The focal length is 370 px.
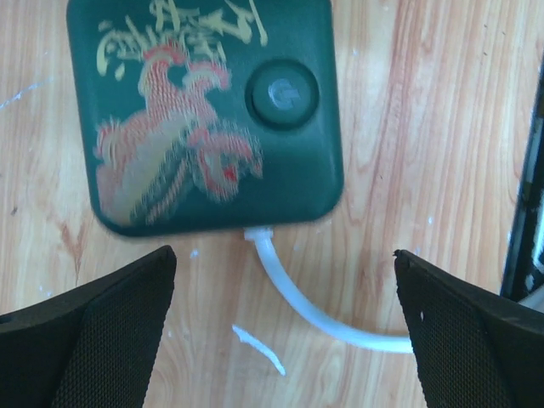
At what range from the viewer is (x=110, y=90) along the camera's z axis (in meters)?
0.076

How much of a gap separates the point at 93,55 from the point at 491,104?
16.4 cm

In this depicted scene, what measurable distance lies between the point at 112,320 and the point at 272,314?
0.089 m

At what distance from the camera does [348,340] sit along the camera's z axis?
0.170 meters

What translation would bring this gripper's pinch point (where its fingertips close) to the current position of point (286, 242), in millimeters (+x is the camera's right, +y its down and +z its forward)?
(2, -2, 21)

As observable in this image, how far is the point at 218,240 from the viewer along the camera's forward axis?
0.560 ft

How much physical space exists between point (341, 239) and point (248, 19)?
0.115m

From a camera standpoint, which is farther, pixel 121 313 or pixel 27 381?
pixel 121 313

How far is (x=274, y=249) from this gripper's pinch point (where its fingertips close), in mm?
22

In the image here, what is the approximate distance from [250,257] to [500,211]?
119 millimetres

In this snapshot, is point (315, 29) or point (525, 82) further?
point (525, 82)

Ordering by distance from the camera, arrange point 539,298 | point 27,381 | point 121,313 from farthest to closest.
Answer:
point 539,298
point 121,313
point 27,381

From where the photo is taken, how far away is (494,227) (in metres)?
0.168

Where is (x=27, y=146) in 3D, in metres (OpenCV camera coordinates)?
(-0.111, -0.026, 0.169)

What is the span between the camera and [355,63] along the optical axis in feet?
0.537

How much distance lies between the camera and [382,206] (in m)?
0.168

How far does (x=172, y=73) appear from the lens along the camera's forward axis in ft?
0.246

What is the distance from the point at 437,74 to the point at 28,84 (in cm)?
18.4

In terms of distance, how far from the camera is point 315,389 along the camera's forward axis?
175 mm

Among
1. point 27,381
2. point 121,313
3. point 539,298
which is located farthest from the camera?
point 539,298

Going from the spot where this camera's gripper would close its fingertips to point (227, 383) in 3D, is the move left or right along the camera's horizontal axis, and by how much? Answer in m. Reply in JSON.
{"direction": "left", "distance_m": 0.026}

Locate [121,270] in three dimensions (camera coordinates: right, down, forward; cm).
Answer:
(-4.7, 2.1, 11.6)

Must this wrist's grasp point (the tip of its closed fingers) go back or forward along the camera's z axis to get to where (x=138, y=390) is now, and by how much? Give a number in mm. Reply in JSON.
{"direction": "back", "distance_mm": 35}

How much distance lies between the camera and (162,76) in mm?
75

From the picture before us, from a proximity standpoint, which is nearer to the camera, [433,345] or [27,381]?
[27,381]

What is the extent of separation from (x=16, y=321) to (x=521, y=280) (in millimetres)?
196

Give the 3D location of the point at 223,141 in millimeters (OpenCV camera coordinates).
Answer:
(-10, -13, 76)
